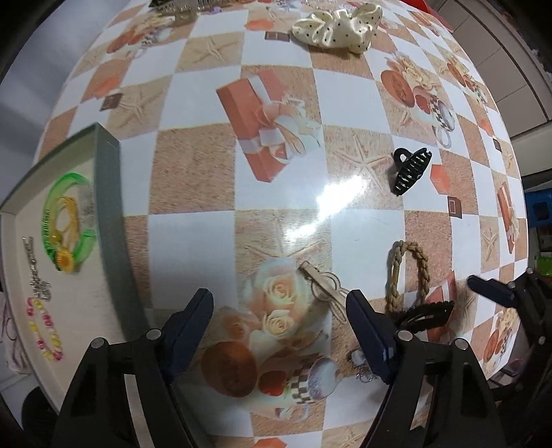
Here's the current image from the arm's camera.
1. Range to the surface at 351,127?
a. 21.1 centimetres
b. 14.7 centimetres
b. 14.7 centimetres
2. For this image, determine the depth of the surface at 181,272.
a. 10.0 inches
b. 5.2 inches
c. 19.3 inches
b. 5.2 inches
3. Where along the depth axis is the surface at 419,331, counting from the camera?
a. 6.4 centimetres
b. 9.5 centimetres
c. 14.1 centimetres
c. 14.1 centimetres
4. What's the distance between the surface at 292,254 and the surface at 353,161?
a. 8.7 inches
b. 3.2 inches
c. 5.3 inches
b. 3.2 inches
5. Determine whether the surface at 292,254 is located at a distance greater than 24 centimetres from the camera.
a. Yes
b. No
b. No
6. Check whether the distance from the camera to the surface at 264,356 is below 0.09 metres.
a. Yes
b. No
b. No
